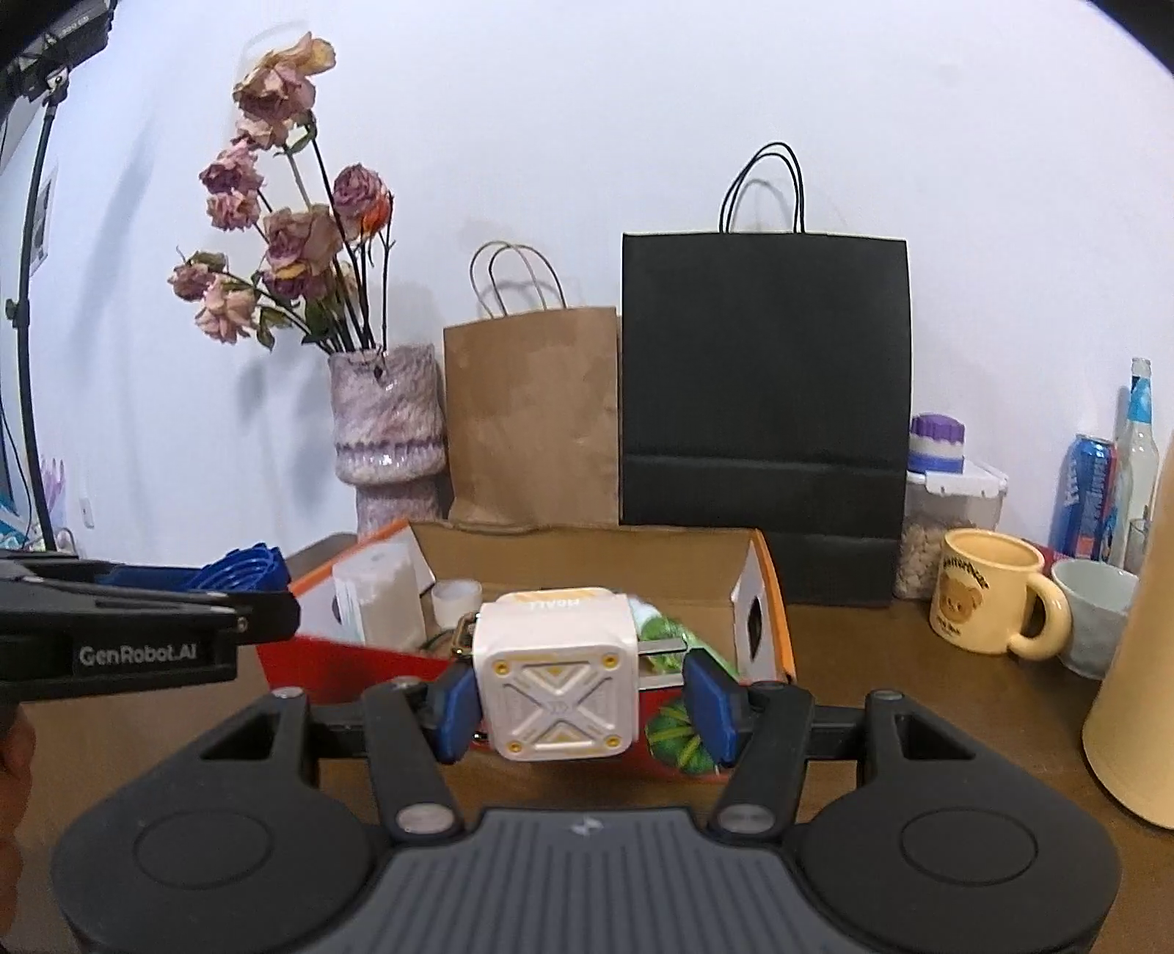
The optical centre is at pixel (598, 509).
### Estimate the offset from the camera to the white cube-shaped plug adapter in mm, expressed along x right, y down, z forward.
-8, 30, 123

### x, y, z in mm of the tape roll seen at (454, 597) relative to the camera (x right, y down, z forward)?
-118, 59, 463

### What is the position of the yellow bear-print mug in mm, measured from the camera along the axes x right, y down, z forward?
304, 34, 334

